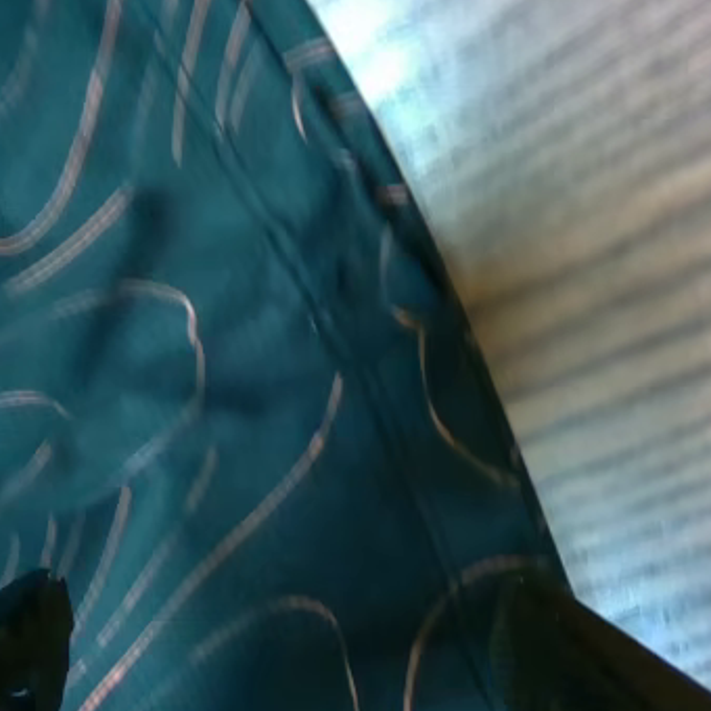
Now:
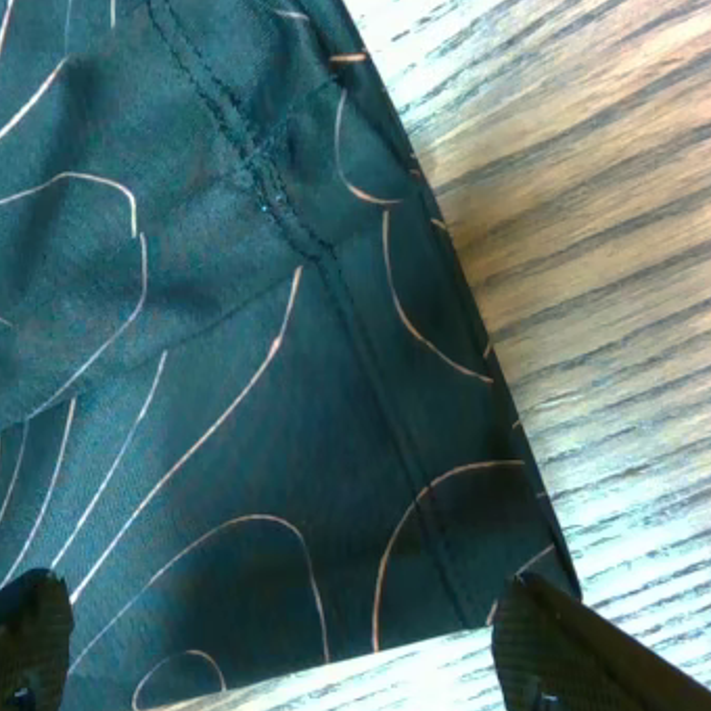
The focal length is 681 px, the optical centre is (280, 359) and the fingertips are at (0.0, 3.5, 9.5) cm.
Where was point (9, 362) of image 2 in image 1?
[69, 451]
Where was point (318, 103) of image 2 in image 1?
[366, 240]
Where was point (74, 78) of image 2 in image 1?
[144, 207]
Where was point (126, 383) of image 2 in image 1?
[176, 475]
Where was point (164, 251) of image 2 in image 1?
[219, 358]
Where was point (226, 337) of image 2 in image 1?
[273, 436]
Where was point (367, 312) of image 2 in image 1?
[402, 417]
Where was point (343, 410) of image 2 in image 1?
[379, 504]
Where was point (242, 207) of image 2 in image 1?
[293, 322]
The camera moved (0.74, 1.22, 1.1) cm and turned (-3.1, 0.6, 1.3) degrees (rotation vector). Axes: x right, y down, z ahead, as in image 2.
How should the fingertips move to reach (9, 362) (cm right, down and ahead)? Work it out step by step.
Same point in image 1: (69, 451)
Lens distortion: small
Without the rotation = (69, 451) rotated by (3.1, -0.6, -1.3) degrees = (64, 419)
Shift in y = 419 - 362 = 57 px
Pixels from centre = 419 - 359 = 60 px
Depth = (focal length * move down - pixels from centre * move ahead) / shift = (681 * 1.22 - 60 * 1.1) / 57 = (830.82 - 66) / 57 = 764.82 / 57 = 13.4 cm
Right of the camera = (x - centre x) * depth / focal length = (9 - 280) * 13.4 / 681 = -5.3 cm
Down from the camera = (y - centre y) * depth / focal length = (362 - 359) * 13.4 / 681 = 0.1 cm
Offset = (right, down, depth) - fingertips = (-5.3, 0.1, 13.4) - (0.0, 3.5, 9.5) = (-5.3, -3.4, 3.9) cm
Between the fingers? no
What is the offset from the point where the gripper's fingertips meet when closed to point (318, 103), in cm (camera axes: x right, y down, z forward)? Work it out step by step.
Same point in image 1: (366, 240)
Lens distortion: small
Without the rotation = (366, 240) rotated by (3.1, -0.6, -1.3) degrees = (357, 200)
Shift in y = 200 - 103 = 97 px
Pixels from centre = 200 - 359 = -159 px
Depth = (focal length * move down - pixels from centre * move ahead) / shift = (681 * 1.22 - (-159) * 1.1) / 97 = (830.82 - (-174.9)) / 97 = 1005.72 / 97 = 10.4 cm
Right of the camera = (x - centre x) * depth / focal length = (318 - 280) * 10.4 / 681 = 0.6 cm
Down from the camera = (y - centre y) * depth / focal length = (103 - 359) * 10.4 / 681 = -3.9 cm
Offset = (right, down, depth) - fingertips = (0.6, -3.9, 10.4) - (0.0, 3.5, 9.5) = (0.6, -7.4, 0.9) cm
Between the fingers? no
